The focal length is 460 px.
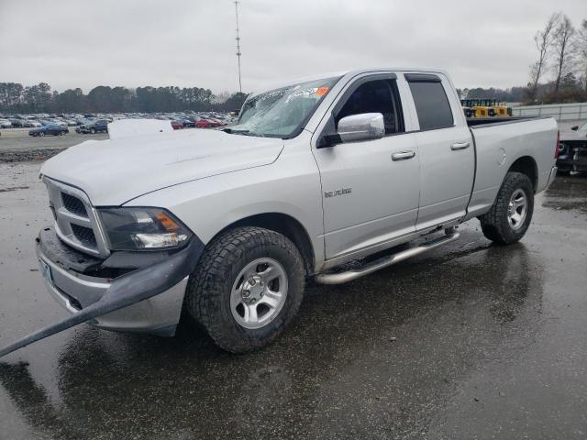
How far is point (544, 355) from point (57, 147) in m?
27.8

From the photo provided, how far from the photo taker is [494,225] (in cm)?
527

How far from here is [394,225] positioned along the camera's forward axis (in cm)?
407

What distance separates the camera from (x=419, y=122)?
4242 millimetres

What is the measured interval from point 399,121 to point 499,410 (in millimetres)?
2496

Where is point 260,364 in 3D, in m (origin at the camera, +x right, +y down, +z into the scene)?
(-0.22, 0.97, 3.11)

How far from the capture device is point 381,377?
290 cm

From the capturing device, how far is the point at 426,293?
4.23 metres

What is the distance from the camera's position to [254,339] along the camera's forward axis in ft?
10.4

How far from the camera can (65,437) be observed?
2.44 metres

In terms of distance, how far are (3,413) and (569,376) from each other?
336 cm

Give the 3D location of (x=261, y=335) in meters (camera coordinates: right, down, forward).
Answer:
(-0.22, 0.80, 3.21)

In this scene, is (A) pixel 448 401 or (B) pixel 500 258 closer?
(A) pixel 448 401

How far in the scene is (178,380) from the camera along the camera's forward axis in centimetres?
295

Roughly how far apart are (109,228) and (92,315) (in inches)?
20.1

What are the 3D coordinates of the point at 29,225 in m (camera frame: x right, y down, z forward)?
(-4.13, 0.09, 7.27)

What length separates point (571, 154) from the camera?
10.6m

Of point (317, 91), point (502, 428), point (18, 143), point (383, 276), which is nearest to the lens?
point (502, 428)

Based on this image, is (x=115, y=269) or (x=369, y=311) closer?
(x=115, y=269)

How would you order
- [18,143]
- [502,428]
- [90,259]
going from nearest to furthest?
[502,428] < [90,259] < [18,143]

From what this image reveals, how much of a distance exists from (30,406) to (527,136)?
5382 millimetres

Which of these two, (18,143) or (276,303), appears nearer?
(276,303)

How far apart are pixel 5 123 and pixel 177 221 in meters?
81.3
